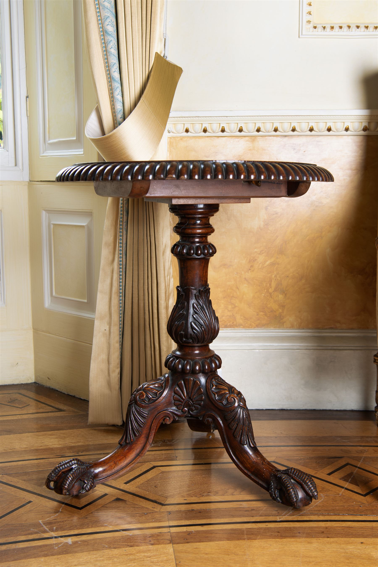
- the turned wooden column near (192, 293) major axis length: 40 cm.
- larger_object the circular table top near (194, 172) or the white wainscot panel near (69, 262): The circular table top.
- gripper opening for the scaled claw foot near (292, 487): 9 cm.
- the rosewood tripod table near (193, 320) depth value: 188 cm.
